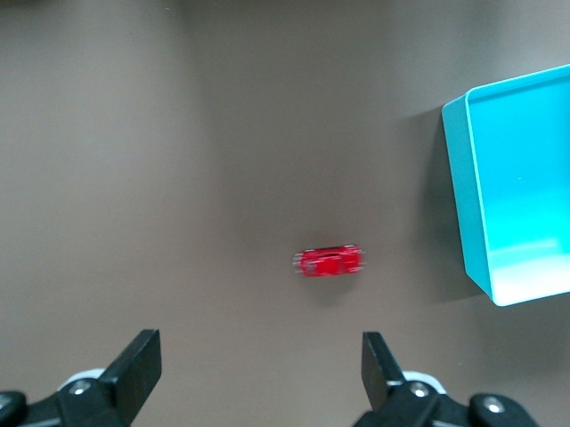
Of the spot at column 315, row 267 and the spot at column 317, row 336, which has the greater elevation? The spot at column 315, row 267
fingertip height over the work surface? 0.426 m
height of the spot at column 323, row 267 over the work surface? 0.043 m
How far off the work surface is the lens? 0.576 m
